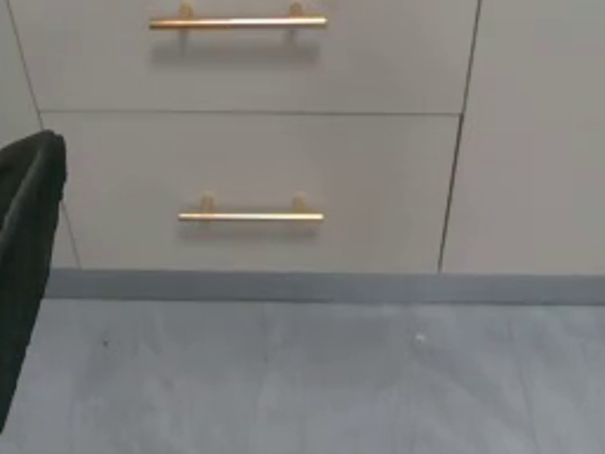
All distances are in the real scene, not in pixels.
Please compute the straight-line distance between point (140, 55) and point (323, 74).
18.5 centimetres
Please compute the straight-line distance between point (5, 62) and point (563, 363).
73.6 centimetres
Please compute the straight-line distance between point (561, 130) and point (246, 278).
43.9 centimetres
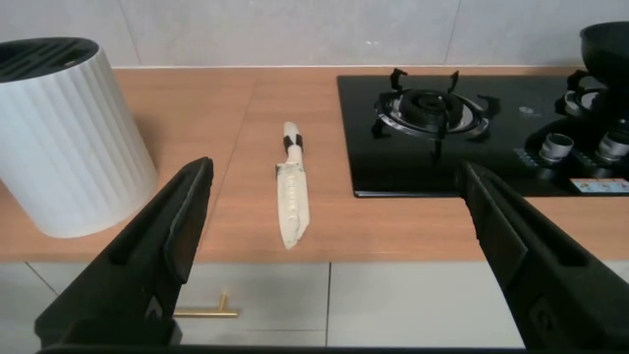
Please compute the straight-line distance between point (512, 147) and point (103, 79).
63.0 centimetres
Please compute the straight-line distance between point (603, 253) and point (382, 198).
27.7 centimetres
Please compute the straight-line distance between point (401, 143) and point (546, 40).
61.9 centimetres
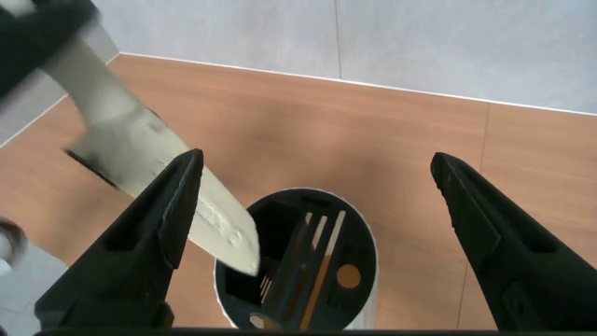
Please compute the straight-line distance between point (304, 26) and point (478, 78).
37.9 centimetres
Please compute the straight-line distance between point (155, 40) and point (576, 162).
107.4 centimetres
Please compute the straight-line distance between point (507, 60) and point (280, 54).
48.8 centimetres
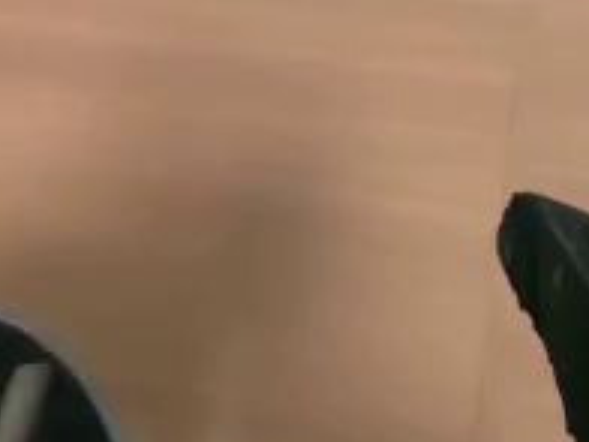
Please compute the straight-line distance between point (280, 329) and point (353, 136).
14.8 centimetres
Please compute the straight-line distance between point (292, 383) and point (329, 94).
21.1 centimetres
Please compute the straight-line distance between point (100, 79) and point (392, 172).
20.7 centimetres
